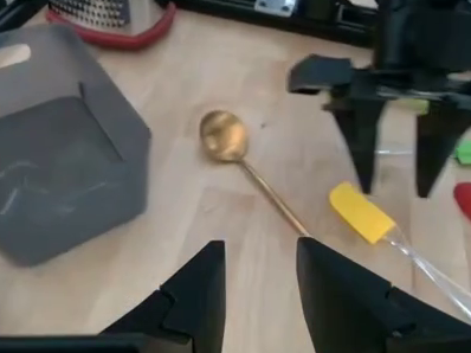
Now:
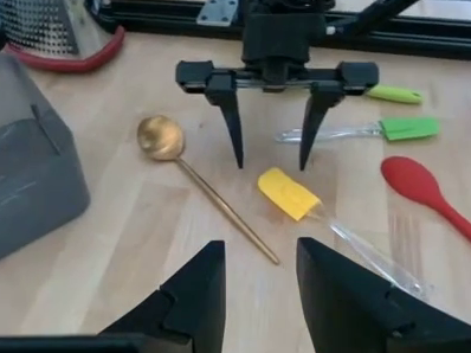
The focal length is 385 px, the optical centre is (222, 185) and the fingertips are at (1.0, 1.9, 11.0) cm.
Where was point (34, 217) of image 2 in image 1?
[94, 217]
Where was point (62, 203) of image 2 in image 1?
[120, 204]
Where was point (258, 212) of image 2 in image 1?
[330, 230]
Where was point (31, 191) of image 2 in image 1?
[100, 191]
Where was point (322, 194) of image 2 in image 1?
[396, 217]
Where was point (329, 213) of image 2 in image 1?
[405, 239]
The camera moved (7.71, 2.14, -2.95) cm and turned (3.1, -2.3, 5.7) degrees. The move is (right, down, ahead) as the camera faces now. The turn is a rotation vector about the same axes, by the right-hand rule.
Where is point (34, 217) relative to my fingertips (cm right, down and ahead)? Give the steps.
In image 1: (94, 217)
Lens distortion: small
Without the rotation = (94, 217) rotated by (-3.1, 2.3, -5.7) degrees = (115, 249)
Disparity in x = 115 - 34 = 81 px
Pixels from centre = 115 - 222 = -107 px
Depth = (focal length · move right - pixels from centre · move ahead) / disparity = (385 · 7.71 - (-107) · (-2.95)) / 81 = (2968.35 - 315.65) / 81 = 2652.7 / 81 = 32.7 cm
Right of the camera = (x - centre x) · depth / focal length = (34 - 222) · 32.7 / 385 = -16.0 cm
Down from the camera = (y - centre y) · depth / focal length = (217 - 185) · 32.7 / 385 = 2.7 cm
From the fingertips = (right, down, depth) - fingertips = (-16.0, 2.7, 32.7) - (1.0, 1.9, 11.0) = (-17.0, 0.8, 21.7) cm
If I closed now, would that point be between the fingertips? no
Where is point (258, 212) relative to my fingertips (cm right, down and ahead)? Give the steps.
In image 1: (330, 230)
Lens distortion: small
Without the rotation = (330, 230) rotated by (-3.1, 2.3, -5.7) degrees = (353, 240)
Disparity in x = 353 - 258 = 95 px
Pixels from centre = 353 - 222 = 131 px
Depth = (focal length · move right - pixels from centre · move ahead) / disparity = (385 · 7.71 - 131 · (-2.95)) / 95 = (2968.35 - (-386.45)) / 95 = 3354.8 / 95 = 35.3 cm
Right of the camera = (x - centre x) · depth / focal length = (258 - 222) · 35.3 / 385 = 3.3 cm
Down from the camera = (y - centre y) · depth / focal length = (212 - 185) · 35.3 / 385 = 2.5 cm
From the fingertips = (right, down, depth) - fingertips = (3.3, 2.5, 35.3) - (1.0, 1.9, 11.0) = (2.3, 0.6, 24.3) cm
If I closed now, would that point be between the fingertips? no
